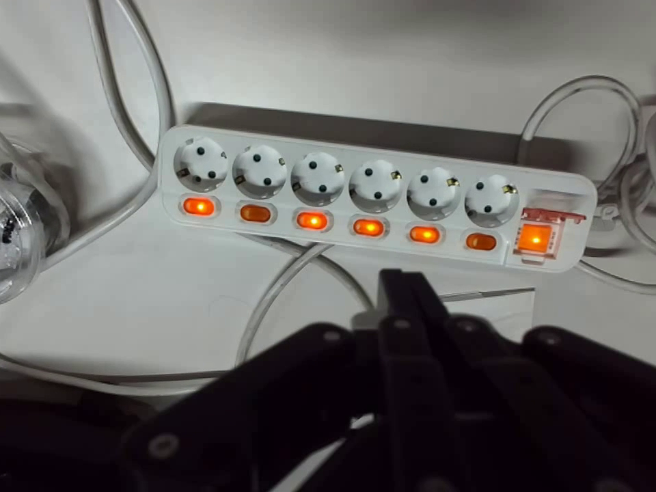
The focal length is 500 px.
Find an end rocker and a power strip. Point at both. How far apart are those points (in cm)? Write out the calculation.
End rocker: pixel (198, 206), depth ≈ 37.0 cm
Power strip: pixel (341, 217), depth ≈ 36.9 cm
Gap across the image ≈ 10.6 cm
Depth gap = 37.0 - 36.9 = 0.1 cm
Distance = √(gap across the image² + depth gap²) = √(10.6² + 0.1²) = 10.6 cm
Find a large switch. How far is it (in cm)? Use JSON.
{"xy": [536, 237], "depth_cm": 37.1}
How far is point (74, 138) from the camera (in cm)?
39.2
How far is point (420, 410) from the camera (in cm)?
8.8
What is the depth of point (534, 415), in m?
0.088
